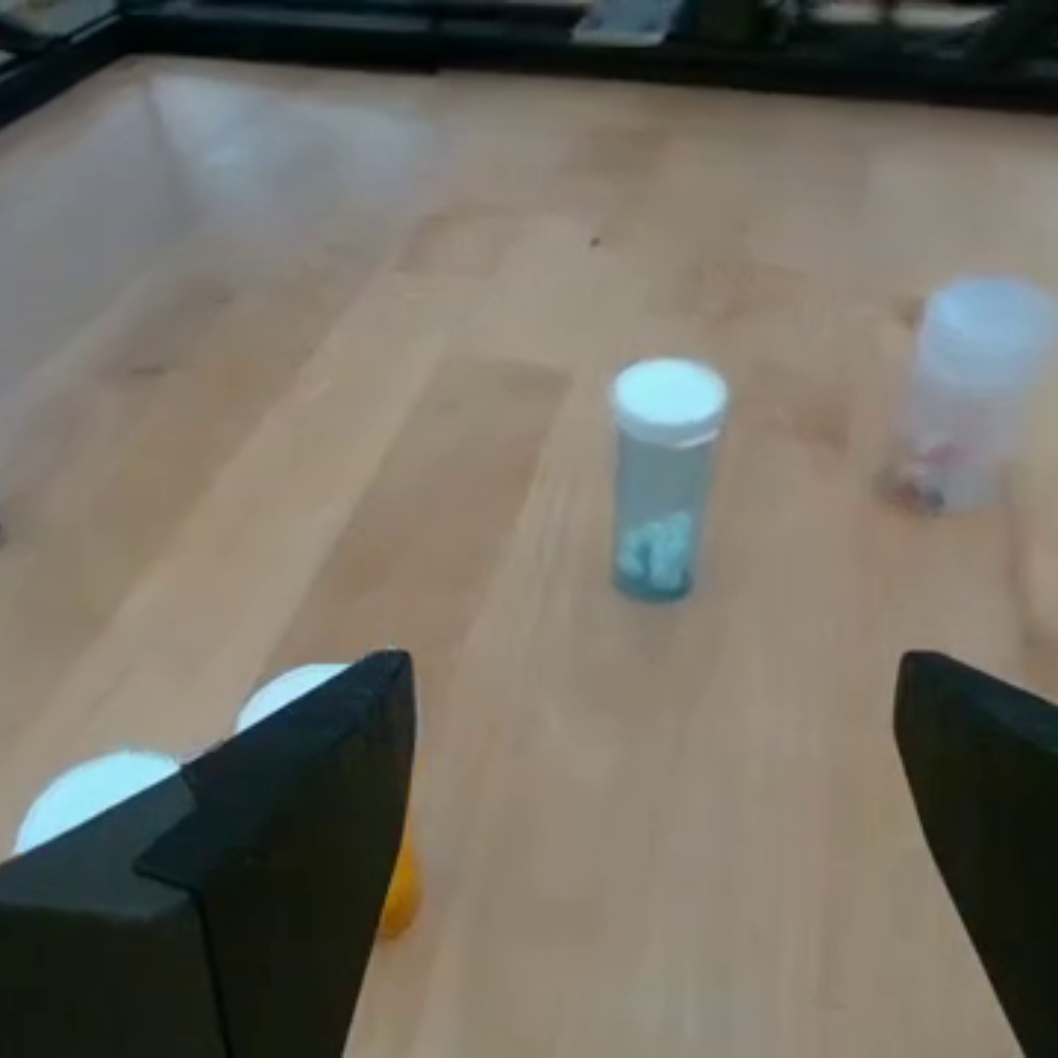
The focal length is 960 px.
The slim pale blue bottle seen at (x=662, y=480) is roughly 2 cm across.
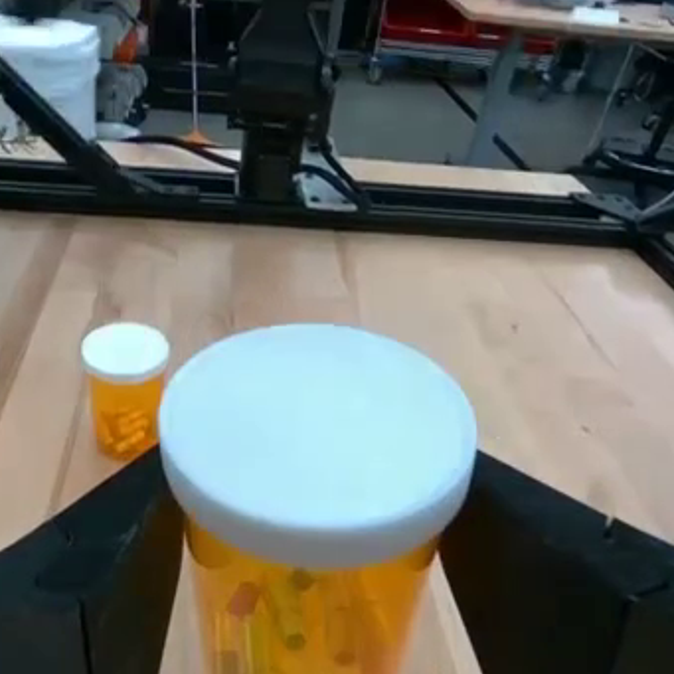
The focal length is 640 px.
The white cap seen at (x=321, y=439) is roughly 4 cm across.
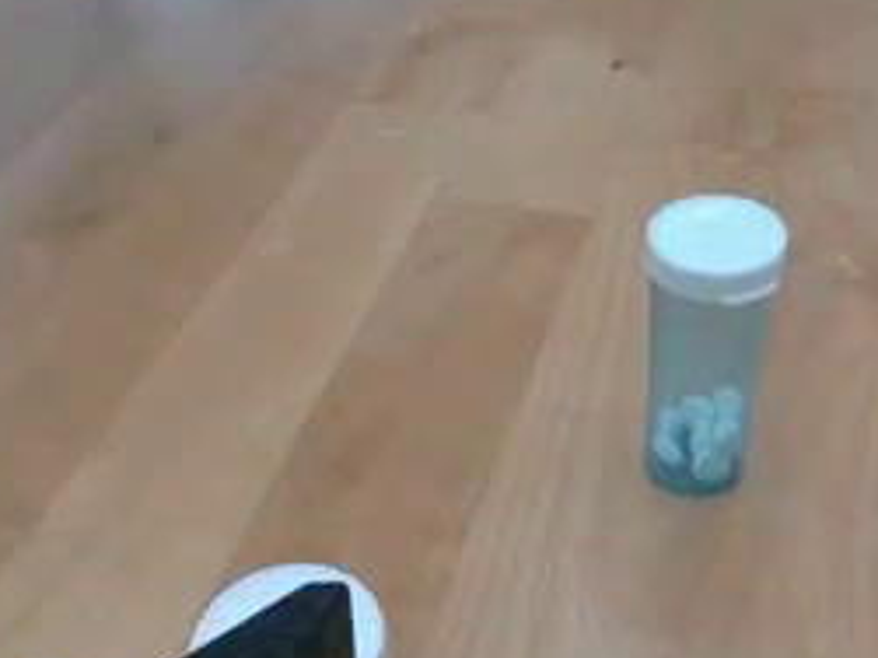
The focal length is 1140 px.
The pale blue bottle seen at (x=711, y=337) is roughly 2 cm across.
